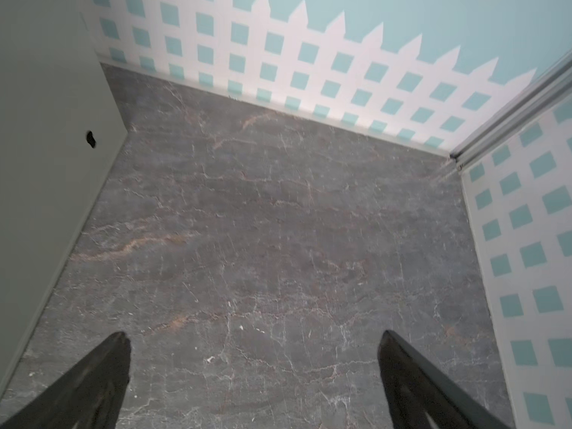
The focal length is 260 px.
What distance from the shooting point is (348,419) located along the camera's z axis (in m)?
0.306

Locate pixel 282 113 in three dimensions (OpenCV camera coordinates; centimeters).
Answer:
(-0.9, -18.0, 48.0)

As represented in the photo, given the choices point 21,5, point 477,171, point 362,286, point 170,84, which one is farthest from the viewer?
point 477,171

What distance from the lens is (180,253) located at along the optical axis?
0.327m

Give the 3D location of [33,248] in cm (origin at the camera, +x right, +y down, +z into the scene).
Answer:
(-25.9, 3.3, 23.0)

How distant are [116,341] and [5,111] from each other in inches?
8.88

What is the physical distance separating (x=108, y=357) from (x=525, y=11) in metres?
0.554

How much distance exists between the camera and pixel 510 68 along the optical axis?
431mm

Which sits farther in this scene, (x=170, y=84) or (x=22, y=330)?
(x=170, y=84)

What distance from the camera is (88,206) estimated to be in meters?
0.313

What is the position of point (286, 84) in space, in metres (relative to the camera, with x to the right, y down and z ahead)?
(-0.002, -0.234, 0.483)

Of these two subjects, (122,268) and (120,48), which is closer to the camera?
(122,268)

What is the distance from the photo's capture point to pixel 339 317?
0.351m

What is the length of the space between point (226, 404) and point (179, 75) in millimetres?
522

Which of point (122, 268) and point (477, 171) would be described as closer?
point (122, 268)

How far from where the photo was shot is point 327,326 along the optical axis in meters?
0.341

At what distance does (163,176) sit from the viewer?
36.6 cm

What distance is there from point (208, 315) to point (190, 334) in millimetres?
28

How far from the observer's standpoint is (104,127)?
0.313 metres

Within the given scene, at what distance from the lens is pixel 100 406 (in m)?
0.072

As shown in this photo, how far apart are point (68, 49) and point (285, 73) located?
33.3 cm

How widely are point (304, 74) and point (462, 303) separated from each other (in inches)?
16.65

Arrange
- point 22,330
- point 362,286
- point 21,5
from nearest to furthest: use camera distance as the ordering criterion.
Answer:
point 21,5, point 22,330, point 362,286
